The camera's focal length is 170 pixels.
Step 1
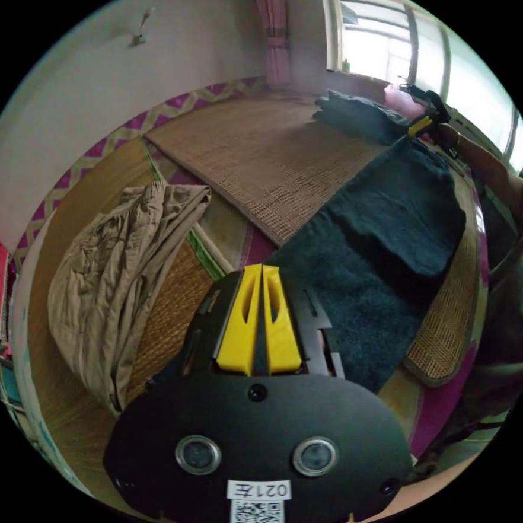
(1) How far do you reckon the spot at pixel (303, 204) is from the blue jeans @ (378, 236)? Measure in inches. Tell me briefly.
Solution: Straight line: 6.7 inches.
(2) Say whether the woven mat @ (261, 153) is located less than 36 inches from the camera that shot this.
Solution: yep
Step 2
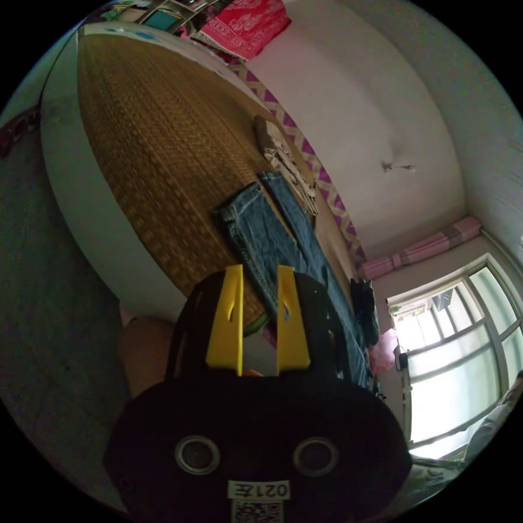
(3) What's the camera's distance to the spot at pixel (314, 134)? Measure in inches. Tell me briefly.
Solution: About 67.0 inches from the camera.
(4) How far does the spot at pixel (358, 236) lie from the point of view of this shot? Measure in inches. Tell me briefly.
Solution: About 90.2 inches.
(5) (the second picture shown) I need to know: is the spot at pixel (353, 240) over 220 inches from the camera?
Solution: nope
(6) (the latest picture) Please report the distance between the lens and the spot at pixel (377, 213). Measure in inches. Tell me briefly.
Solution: Maybe 79.2 inches.
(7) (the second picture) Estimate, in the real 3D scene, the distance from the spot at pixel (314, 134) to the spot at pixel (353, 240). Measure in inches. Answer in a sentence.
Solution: I'd say 63.9 inches.
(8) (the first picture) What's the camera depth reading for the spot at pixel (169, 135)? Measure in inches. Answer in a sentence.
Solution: Its depth is about 29.7 inches.
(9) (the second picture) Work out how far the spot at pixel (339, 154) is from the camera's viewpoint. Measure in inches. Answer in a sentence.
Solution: Its depth is about 69.1 inches.
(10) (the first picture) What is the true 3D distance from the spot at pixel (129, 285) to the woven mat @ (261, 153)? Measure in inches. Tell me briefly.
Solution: 20.1 inches
